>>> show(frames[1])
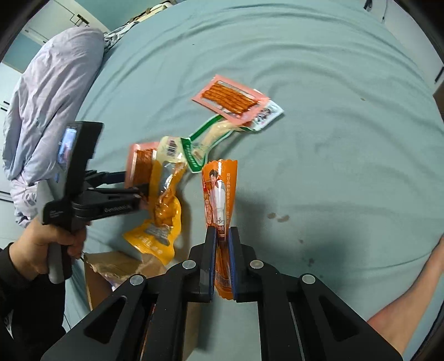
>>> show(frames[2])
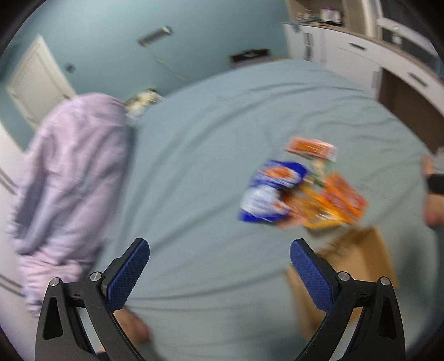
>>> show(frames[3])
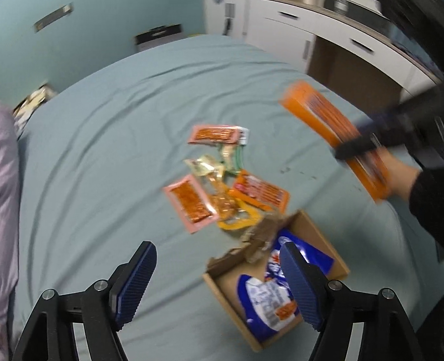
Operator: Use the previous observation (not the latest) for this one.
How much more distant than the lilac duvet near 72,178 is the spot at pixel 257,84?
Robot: 245 millimeters
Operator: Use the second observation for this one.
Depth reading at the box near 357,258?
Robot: 248 millimeters
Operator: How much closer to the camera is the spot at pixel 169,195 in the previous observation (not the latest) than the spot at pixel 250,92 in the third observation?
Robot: 127 millimeters
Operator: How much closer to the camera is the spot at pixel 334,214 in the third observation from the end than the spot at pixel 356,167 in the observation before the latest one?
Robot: 216 millimeters
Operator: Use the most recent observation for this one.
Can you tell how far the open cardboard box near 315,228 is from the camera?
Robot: 278 millimeters
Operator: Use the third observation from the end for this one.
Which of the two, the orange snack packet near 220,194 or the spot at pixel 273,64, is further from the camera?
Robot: the spot at pixel 273,64
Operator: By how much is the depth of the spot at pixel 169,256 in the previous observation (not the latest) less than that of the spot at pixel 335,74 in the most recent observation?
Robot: 785 millimeters
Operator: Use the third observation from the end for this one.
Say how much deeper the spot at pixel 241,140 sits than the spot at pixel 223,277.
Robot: 63 millimeters
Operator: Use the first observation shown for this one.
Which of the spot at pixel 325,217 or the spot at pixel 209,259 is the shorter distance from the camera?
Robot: the spot at pixel 209,259
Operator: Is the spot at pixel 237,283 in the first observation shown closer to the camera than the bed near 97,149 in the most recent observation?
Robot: yes
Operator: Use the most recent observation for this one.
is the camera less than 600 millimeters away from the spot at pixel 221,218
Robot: yes
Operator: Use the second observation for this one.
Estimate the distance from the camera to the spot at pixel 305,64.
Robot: 682 millimeters
